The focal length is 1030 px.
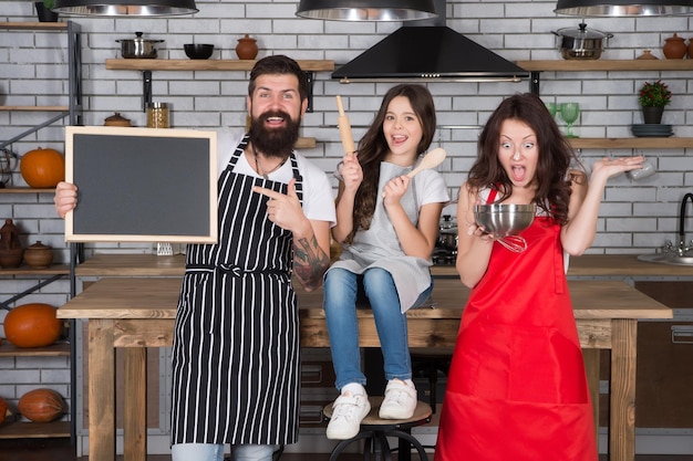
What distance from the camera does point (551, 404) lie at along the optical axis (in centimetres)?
298

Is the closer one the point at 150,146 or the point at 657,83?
the point at 150,146

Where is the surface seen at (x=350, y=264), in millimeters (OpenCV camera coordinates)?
(12, 107, 3221)

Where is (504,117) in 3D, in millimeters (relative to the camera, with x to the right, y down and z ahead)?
(465, -333, 3049)

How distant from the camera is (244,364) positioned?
303 cm

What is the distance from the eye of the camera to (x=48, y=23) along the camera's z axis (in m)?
5.49

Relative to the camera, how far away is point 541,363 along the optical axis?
2.98 meters

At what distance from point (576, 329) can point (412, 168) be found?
0.76 m

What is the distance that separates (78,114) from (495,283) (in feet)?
11.0

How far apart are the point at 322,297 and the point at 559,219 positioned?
919 mm

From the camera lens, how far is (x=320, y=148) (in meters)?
5.91

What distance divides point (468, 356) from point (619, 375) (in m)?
0.63

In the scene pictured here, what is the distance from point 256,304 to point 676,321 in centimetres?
296

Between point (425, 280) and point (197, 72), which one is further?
point (197, 72)

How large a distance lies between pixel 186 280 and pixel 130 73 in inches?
118

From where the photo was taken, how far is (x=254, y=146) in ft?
10.3

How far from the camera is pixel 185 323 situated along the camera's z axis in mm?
3055

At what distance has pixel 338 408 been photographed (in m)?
3.05

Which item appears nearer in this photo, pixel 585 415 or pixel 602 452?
pixel 585 415

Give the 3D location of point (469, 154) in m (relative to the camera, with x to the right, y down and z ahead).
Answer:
(0.71, -0.44, 5.94)

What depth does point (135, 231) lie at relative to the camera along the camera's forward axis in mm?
3090
